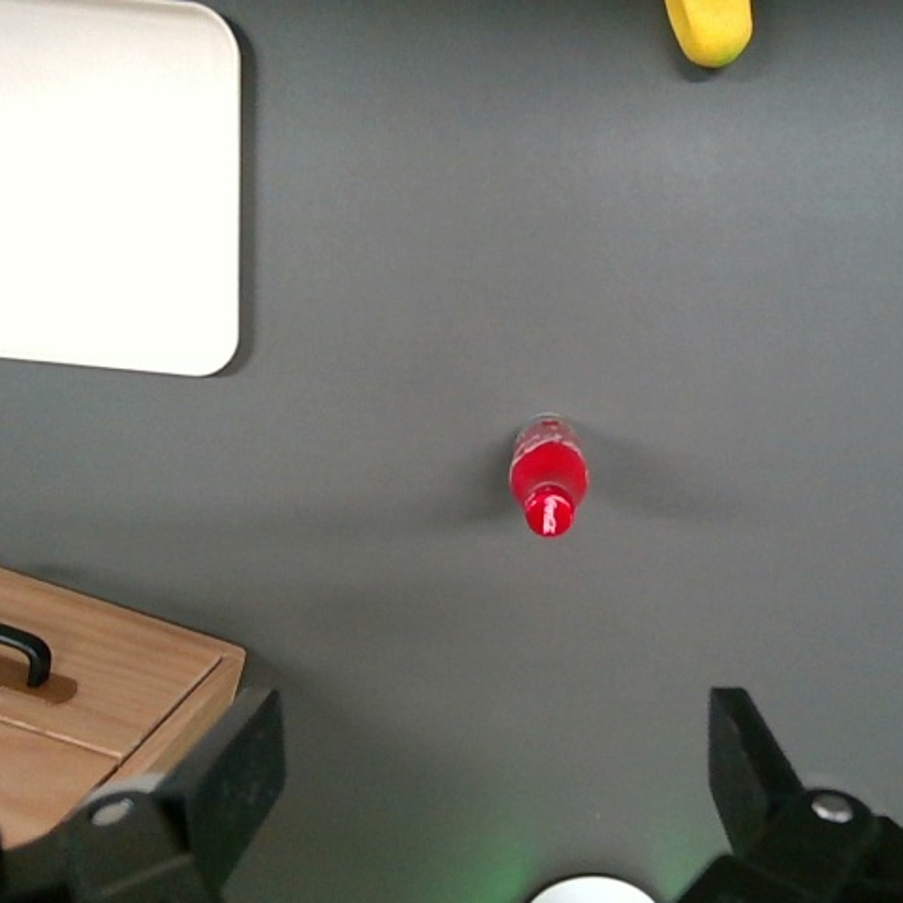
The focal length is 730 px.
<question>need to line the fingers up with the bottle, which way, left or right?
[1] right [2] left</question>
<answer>[1]</answer>
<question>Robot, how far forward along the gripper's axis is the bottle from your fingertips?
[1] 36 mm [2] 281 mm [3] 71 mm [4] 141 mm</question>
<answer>[2]</answer>
